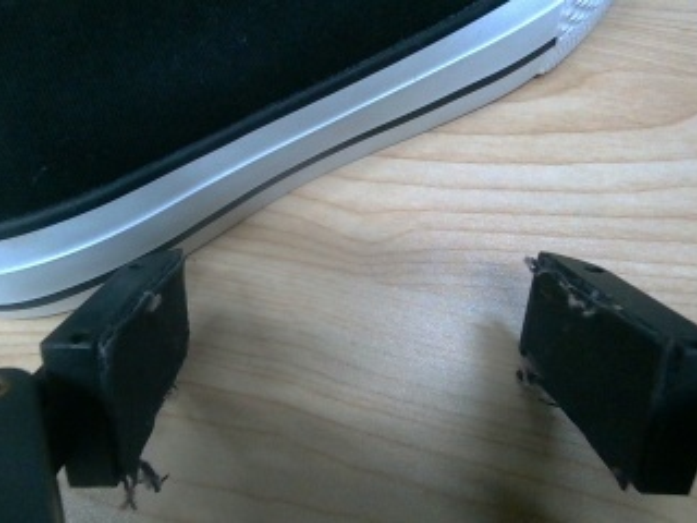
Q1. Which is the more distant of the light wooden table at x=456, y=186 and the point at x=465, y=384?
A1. light wooden table at x=456, y=186

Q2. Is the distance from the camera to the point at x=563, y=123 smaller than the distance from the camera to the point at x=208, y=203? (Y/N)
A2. N

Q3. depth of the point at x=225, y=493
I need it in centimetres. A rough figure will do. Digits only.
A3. 9

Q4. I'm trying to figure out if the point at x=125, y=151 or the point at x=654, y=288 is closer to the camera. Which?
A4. point at x=125, y=151

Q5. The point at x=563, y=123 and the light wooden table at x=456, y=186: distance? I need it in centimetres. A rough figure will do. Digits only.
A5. 4

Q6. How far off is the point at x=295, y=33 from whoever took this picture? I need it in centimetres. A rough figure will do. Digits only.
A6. 9

